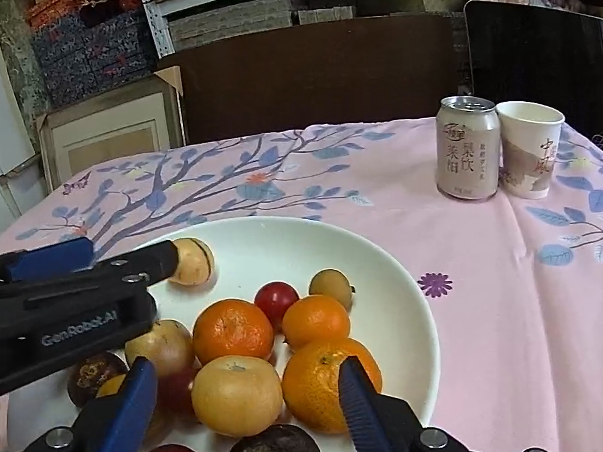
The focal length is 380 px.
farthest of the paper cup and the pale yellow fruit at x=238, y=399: paper cup
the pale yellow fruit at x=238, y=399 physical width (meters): 0.039
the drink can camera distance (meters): 0.276
